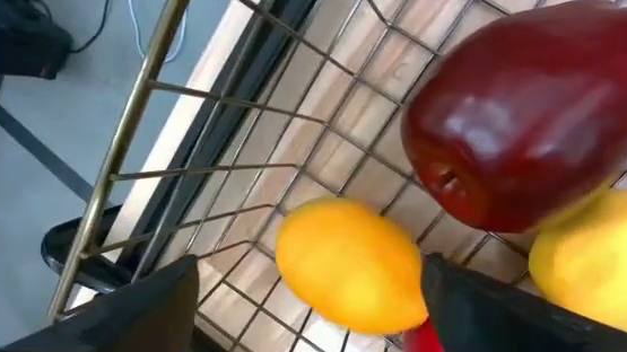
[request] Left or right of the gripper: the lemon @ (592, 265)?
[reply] right
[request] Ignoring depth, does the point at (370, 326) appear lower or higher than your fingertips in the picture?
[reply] lower
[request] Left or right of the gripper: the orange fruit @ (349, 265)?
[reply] right
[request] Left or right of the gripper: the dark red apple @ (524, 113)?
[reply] right
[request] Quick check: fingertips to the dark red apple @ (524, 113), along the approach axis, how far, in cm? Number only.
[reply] 2
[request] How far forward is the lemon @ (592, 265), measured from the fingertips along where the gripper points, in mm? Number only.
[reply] 27
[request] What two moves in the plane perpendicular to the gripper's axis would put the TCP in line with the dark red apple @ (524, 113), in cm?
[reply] 7 to the right, 4 up
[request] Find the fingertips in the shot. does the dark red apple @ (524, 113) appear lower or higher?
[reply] higher
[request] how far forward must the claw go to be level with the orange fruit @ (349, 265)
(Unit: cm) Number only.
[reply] 4
